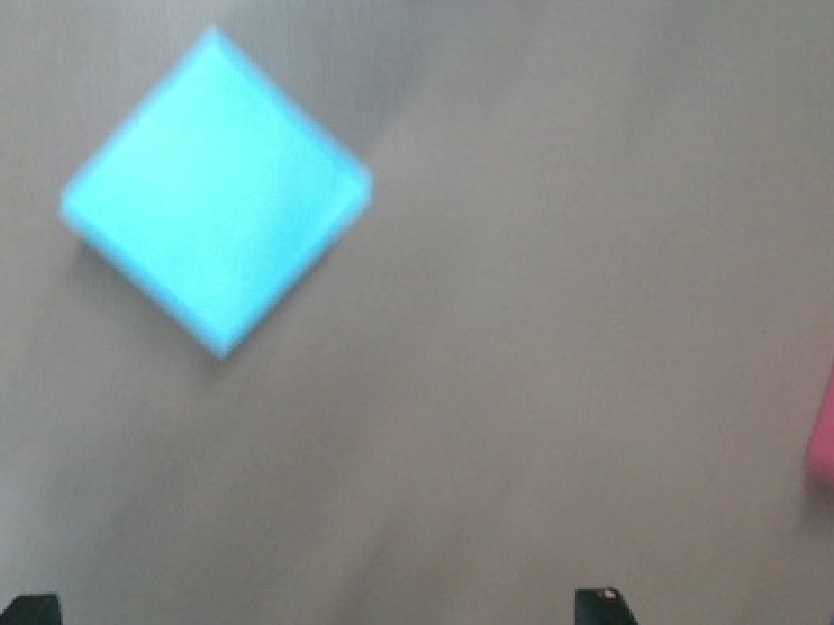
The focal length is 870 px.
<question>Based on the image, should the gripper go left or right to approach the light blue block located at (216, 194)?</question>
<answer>Left</answer>
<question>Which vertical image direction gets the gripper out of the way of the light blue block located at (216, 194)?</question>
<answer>Down</answer>
